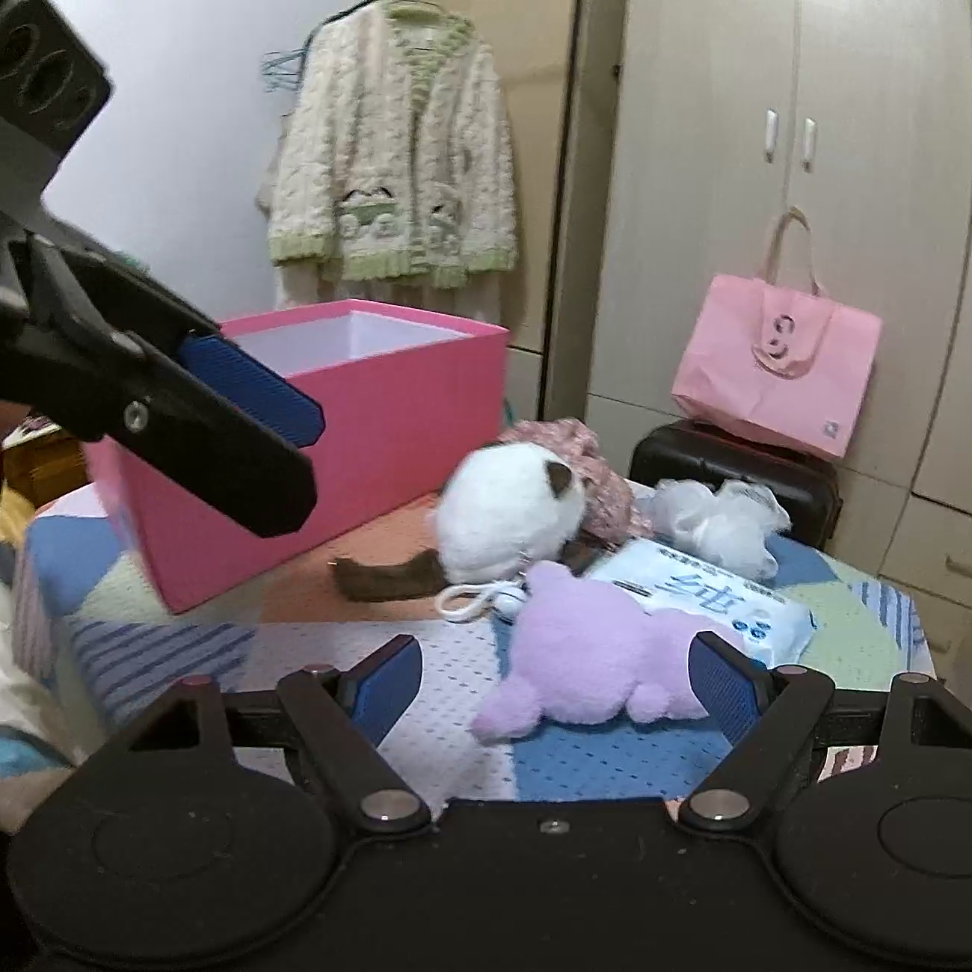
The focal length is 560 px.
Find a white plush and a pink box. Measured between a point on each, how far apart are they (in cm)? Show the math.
White plush: at (501, 514), depth ~ 28.2 cm
Pink box: at (405, 386), depth ~ 34.0 cm
Offset in the image plane ~ 10.6 cm
Depth offset = 34.0 - 28.2 = 5.8 cm
Distance = sqrt(offset in the image plane**2 + depth offset**2) = sqrt(10.6**2 + 5.8**2) = 12.1 cm
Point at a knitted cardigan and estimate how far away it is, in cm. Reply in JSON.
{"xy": [393, 180], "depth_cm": 93.8}
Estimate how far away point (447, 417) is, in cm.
38.4
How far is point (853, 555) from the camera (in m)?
1.018
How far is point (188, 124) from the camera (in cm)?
97.5
